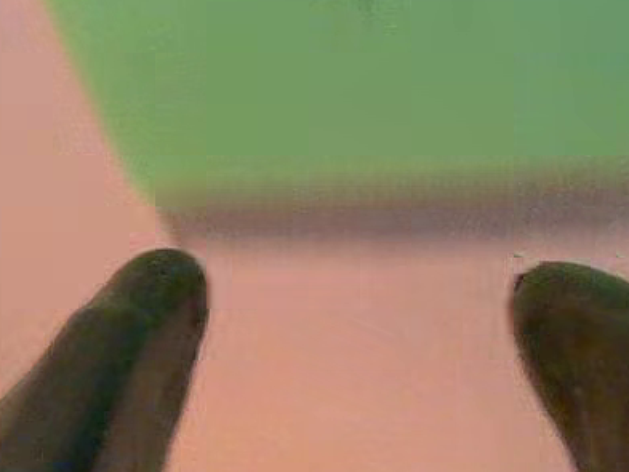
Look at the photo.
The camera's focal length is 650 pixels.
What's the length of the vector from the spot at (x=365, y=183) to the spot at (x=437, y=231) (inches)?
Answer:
roughly 2 inches
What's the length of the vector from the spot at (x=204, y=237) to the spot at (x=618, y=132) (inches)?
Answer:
roughly 8 inches
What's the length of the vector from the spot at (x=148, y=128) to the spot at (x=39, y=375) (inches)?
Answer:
roughly 8 inches
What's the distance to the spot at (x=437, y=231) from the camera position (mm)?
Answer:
roughly 304 millimetres
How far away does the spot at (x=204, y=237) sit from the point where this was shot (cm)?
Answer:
roughly 32 centimetres
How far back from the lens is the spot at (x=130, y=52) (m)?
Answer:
roughly 0.24 metres
